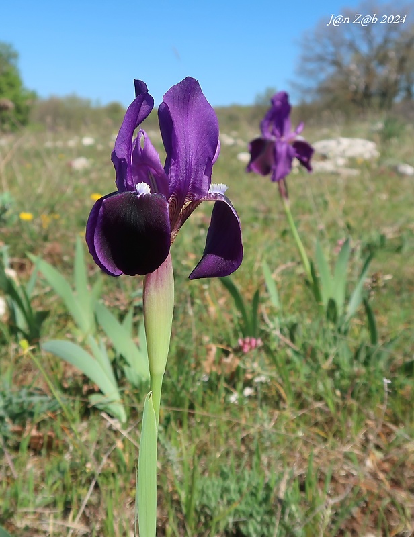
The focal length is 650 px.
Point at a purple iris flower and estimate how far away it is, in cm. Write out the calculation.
Pixel: (164, 189)
Opposite edges: (150, 272), (185, 78)
Size in pixels = sqrt((185 - 150)^2 + (272 - 78)^2) = 197 px
Actual size: about 8.6 cm
Depth = focal length * actual size / size in pixels = 650 * 8.6 / 197 = 28.4 cm
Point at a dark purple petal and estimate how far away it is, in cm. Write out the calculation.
Pixel: (187, 141)
Opposite edges: (179, 209), (186, 78)
Size in pixels = sqrt((186 - 179)^2 + (209 - 78)^2) = 131 px
Actual size: about 5.8 cm
Depth = focal length * actual size / size in pixels = 650 * 5.8 / 131 = 28.8 cm
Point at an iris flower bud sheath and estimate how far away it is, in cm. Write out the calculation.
Pixel: (158, 323)
Opposite edges: (157, 423), (169, 254)
Size in pixels = sqrt((169 - 157)^2 + (423 - 254)^2) = 169 px
Actual size: about 7.4 cm
Depth = focal length * actual size / size in pixels = 650 * 7.4 / 169 = 28.5 cm
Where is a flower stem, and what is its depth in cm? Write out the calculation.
Pixel: (295, 231)
Opposite edges: (280, 182), (311, 282)
Size in pixels = sqrt((311 - 280)^2 + (282 - 182)^2) = 105 px
Actual size: about 8.6 cm
Depth = focal length * actual size / size in pixels = 650 * 8.6 / 105 = 53.2 cm
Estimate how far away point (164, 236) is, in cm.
27.1
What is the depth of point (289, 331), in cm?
49.6
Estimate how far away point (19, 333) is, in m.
0.521
